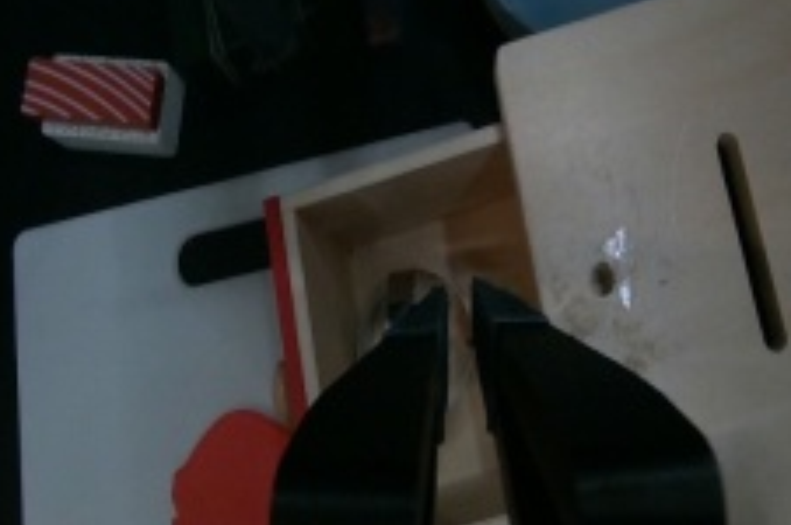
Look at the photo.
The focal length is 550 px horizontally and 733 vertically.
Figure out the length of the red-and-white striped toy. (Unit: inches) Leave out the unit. 3.3
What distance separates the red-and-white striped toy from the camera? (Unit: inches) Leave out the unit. 11.5
